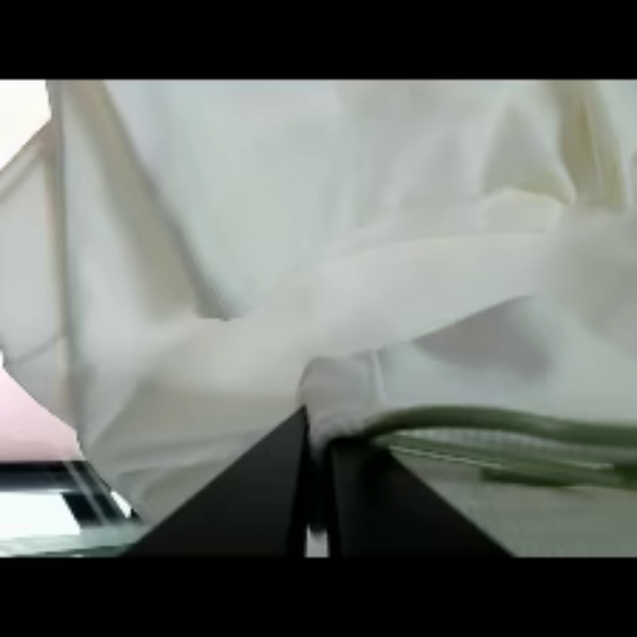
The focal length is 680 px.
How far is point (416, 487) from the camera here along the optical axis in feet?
0.429

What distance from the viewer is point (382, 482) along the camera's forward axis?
13.3 cm
